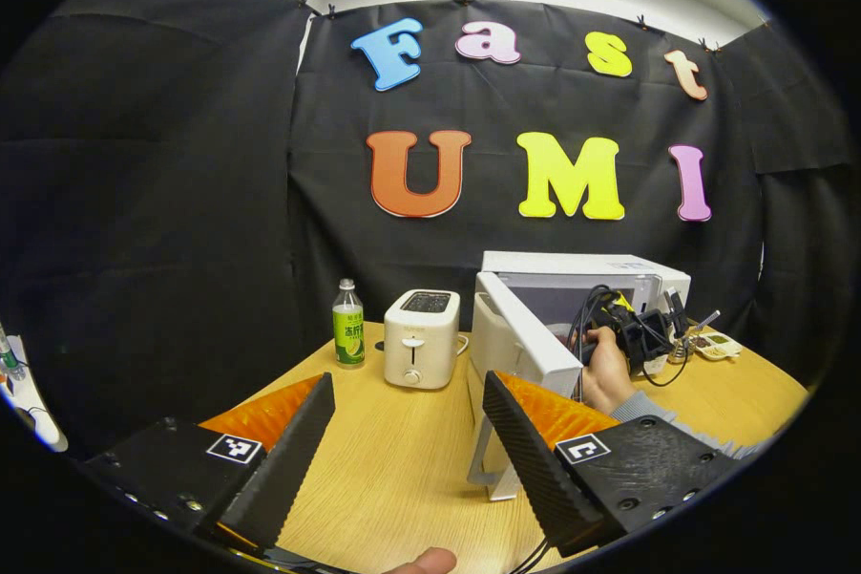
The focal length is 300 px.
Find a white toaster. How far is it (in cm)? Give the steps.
Location: (423, 313)
Opposite edges: (384, 336), (456, 340)
Size in the image = sqrt((456 - 384)^2 + (340 - 336)^2) = 72 px
Physical size ≈ 12.1 cm
Distance = focal length * physical size / size in the image = 300 * 12.1 / 72 = 50.4 cm
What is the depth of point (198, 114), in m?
0.56
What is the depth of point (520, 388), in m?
0.12
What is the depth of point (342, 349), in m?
0.54
